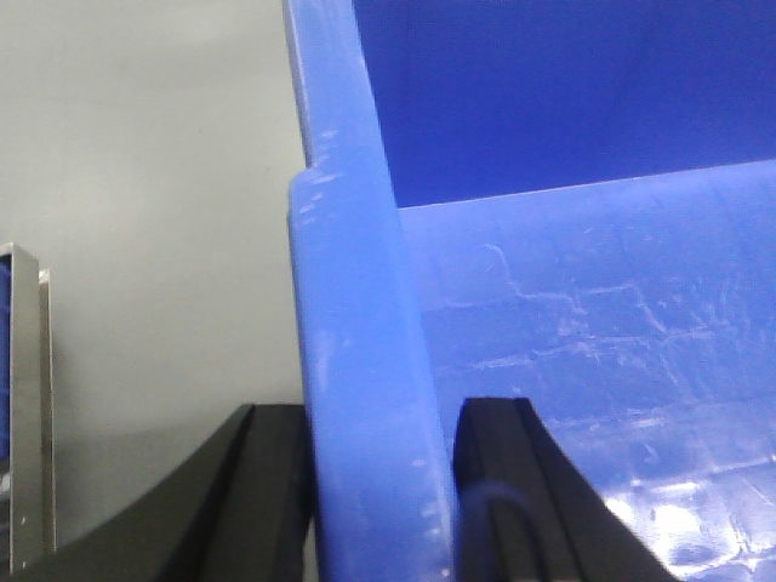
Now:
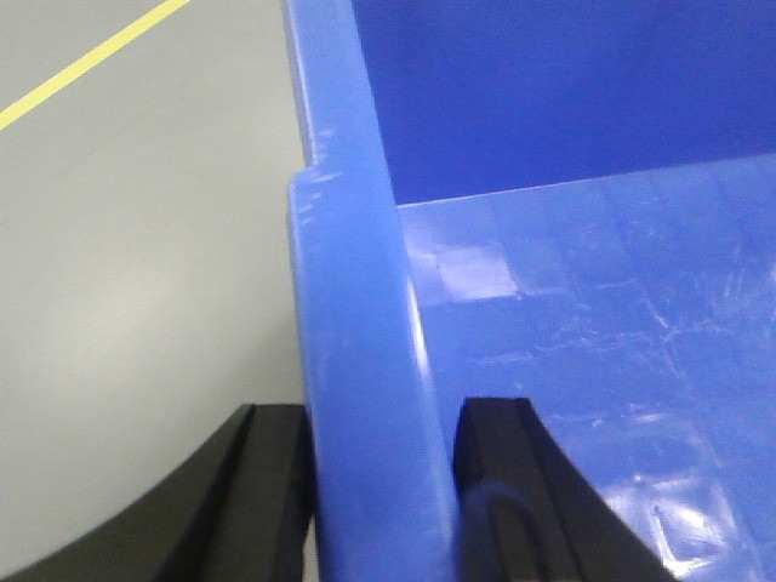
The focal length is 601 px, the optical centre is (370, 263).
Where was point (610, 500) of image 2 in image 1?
[609, 502]
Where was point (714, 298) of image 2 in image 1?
[711, 303]
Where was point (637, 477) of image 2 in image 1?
[633, 481]
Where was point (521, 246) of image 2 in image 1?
[519, 250]
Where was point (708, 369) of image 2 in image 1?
[705, 373]
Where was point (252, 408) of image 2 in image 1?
on the gripper
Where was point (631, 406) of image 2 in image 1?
[628, 411]
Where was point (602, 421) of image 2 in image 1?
[599, 425]
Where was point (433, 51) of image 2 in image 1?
[433, 54]
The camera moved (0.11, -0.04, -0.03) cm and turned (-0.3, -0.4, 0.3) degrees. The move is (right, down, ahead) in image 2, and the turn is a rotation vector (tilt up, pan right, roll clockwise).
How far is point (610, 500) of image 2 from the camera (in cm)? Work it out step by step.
Match in image 1: (609, 502)
Lens distortion: small
Without the rotation = (609, 502) rotated by (0.3, 0.4, -0.3) degrees = (615, 498)
Parallax in x = 615 − 610 = 5 px, too small to triangulate
Depth by eye ≈ 25.2 cm
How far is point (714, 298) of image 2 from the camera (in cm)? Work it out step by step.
Match in image 1: (711, 303)
Lens distortion: small
Without the rotation = (711, 303) rotated by (0.3, 0.4, -0.3) degrees = (717, 298)
Parallax in x = 717 − 714 = 3 px, too small to triangulate
Depth by eye ≈ 30.3 cm
